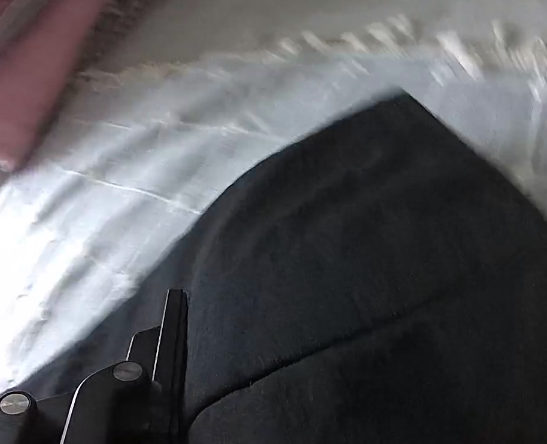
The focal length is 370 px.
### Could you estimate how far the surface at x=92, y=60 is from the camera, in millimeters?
553 mm

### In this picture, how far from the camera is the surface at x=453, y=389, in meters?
0.091 m

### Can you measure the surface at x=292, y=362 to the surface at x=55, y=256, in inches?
11.8 in

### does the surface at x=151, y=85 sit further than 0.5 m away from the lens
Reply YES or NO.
NO

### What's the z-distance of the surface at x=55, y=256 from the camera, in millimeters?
322 mm

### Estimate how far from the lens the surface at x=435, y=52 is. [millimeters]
225 mm

